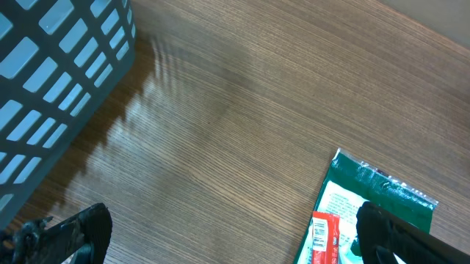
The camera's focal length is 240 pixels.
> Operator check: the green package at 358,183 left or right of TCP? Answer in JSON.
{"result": "right"}
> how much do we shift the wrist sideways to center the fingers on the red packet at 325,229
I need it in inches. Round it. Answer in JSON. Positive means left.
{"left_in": -4}
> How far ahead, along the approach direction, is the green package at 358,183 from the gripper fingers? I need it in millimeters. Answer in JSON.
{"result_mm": 166}
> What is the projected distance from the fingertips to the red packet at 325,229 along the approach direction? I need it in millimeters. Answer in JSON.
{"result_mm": 126}
